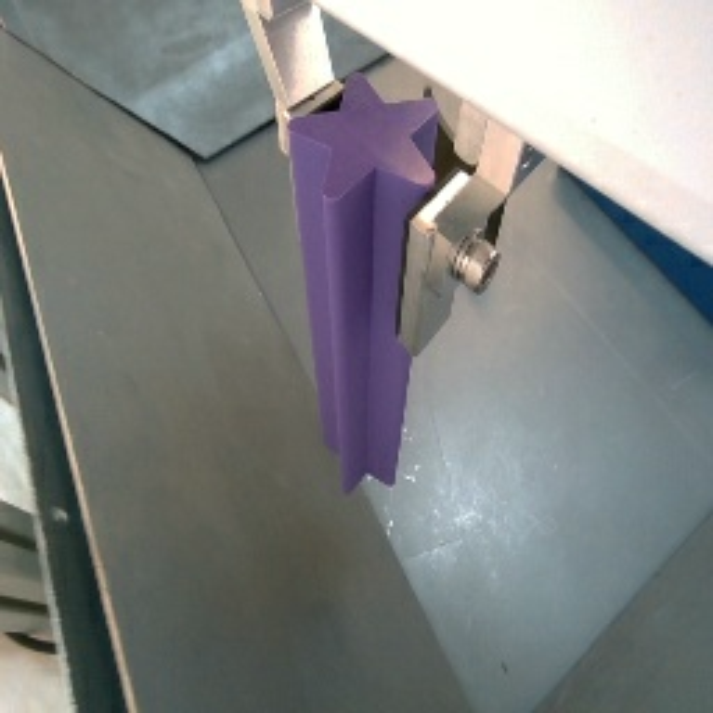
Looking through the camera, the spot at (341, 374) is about 16 centimetres away.
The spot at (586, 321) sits 41 centimetres from the camera.
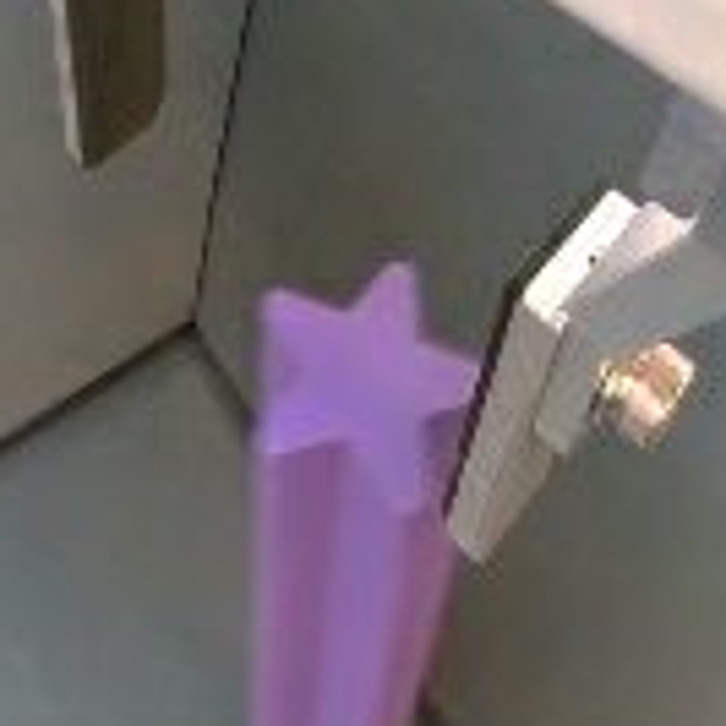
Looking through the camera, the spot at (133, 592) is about 29 centimetres away.
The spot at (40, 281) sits 31 centimetres from the camera.
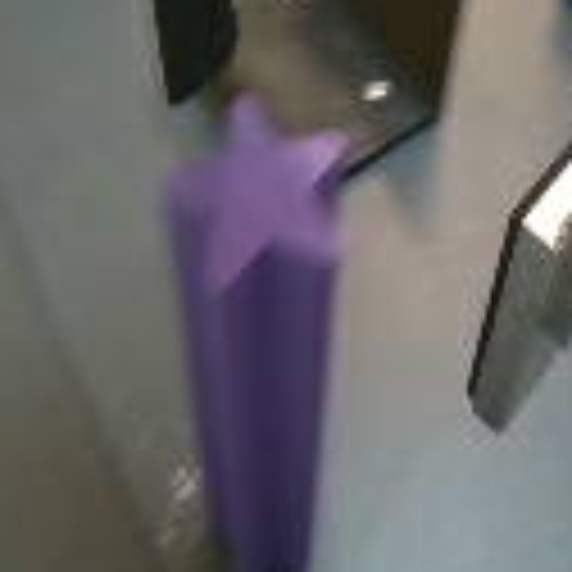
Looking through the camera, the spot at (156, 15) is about 14 centimetres away.
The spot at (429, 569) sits 27 centimetres from the camera.
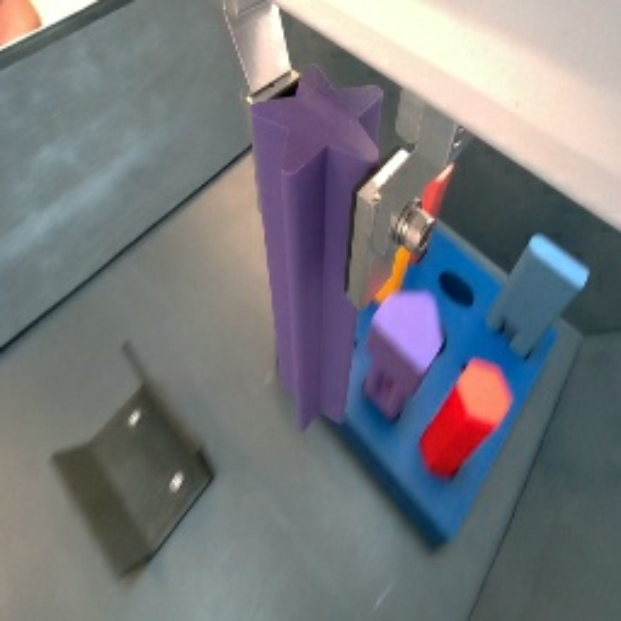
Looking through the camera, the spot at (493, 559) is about 37 centimetres away.
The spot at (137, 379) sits 45 centimetres from the camera.
